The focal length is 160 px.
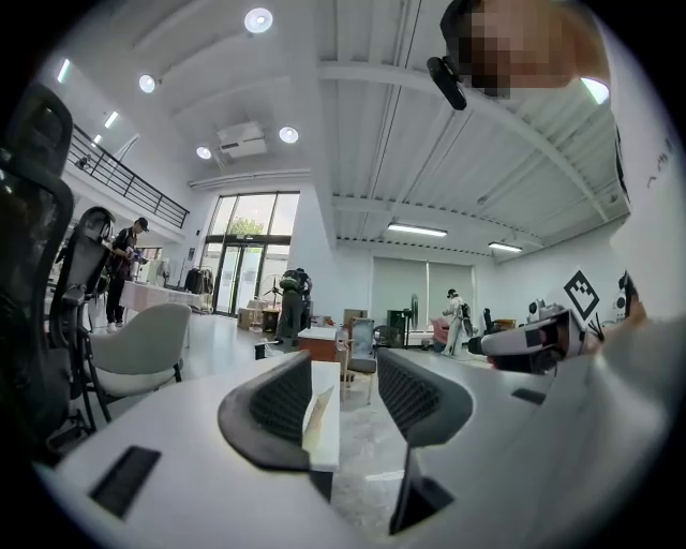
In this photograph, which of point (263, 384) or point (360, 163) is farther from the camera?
point (360, 163)

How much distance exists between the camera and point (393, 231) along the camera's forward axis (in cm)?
366.7

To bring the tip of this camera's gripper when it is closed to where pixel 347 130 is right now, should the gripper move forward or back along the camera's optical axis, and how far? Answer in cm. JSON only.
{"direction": "forward", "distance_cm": 126.0}

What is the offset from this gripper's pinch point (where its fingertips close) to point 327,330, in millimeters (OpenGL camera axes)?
(-211, -689, -1893)

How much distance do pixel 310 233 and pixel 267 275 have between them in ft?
5.705

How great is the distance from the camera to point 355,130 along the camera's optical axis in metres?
1.361

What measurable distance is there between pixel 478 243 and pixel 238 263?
278.11 inches

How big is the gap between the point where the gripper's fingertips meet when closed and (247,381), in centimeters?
7.4

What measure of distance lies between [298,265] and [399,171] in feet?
10.766

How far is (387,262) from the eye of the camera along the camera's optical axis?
4475mm

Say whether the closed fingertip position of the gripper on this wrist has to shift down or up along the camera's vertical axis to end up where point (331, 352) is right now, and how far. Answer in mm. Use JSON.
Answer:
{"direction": "down", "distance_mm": 792}

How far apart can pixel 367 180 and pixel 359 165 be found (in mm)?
298

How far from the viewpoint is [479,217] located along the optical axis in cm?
249.8

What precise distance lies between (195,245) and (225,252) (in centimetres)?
115.4

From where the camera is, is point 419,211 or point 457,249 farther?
point 457,249

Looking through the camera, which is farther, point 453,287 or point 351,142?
point 453,287

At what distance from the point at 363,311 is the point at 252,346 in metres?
2.648

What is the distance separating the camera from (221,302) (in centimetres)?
423.0

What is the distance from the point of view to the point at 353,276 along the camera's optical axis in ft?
14.038

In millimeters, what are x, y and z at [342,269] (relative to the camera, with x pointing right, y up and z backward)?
(-23, 88, -4296)

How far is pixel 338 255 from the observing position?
4368 mm

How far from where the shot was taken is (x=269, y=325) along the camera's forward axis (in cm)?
337.8

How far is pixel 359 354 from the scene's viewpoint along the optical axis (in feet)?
10.867

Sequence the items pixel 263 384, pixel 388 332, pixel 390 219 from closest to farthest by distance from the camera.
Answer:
pixel 263 384, pixel 390 219, pixel 388 332

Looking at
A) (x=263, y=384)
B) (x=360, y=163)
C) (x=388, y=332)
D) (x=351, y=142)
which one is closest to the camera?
(x=263, y=384)

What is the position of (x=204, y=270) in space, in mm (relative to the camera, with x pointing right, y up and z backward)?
(-4129, 66, -3953)

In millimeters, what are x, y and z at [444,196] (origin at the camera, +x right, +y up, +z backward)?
(1603, 1213, -2196)
